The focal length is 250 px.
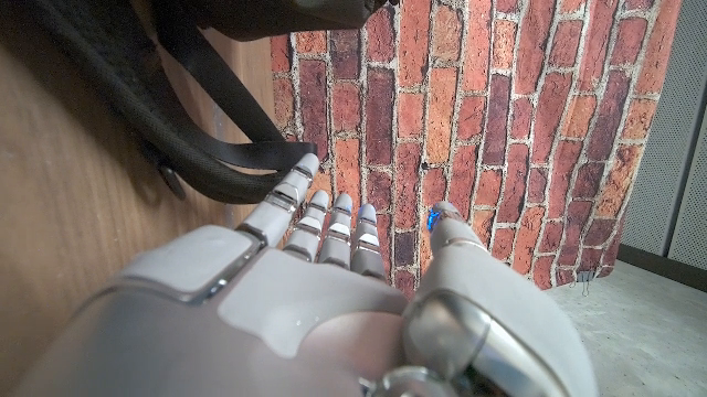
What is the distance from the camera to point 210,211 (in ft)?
0.759

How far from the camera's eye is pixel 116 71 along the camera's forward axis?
0.103 m

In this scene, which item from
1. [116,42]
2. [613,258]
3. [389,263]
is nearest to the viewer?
[116,42]

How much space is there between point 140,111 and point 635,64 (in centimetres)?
86.4

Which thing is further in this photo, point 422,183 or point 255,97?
point 422,183

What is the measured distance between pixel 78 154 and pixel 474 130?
60.1 centimetres

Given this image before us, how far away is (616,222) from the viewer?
2.154 ft

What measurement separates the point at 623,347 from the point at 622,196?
38.9 centimetres

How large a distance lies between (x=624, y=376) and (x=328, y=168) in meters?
0.845

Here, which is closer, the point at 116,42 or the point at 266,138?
the point at 116,42

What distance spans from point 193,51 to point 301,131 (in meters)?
0.350

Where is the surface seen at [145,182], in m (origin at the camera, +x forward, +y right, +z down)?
(0.154, -0.134, -0.014)

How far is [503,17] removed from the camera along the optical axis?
0.501 metres

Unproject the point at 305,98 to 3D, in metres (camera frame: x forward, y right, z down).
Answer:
(0.497, -0.107, -0.202)

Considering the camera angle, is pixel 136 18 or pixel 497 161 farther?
pixel 497 161

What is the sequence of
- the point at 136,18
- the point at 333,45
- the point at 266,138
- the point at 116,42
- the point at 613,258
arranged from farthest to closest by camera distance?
the point at 613,258 → the point at 333,45 → the point at 266,138 → the point at 136,18 → the point at 116,42

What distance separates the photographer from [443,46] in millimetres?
498

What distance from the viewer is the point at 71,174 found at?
0.364 ft

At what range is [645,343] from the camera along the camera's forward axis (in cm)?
69.1

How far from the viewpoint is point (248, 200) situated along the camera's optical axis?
194 mm

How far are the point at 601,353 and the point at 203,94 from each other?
101.4cm

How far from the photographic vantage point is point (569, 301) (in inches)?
34.52

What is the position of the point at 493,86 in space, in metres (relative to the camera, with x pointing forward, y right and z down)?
(0.532, 0.293, -0.241)
